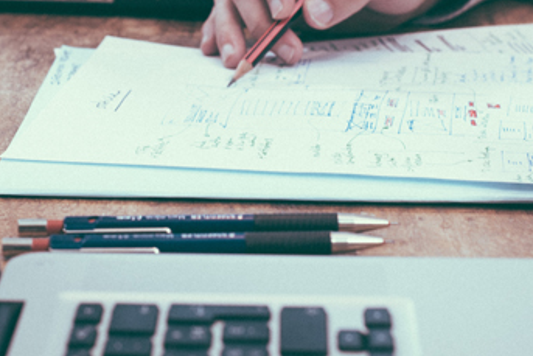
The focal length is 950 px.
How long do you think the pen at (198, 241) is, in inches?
about 5.2 inches

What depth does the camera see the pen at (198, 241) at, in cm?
about 32.6 centimetres

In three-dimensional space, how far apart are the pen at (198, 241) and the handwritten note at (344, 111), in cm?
about 9.1 centimetres

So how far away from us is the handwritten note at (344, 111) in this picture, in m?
about 0.394 metres

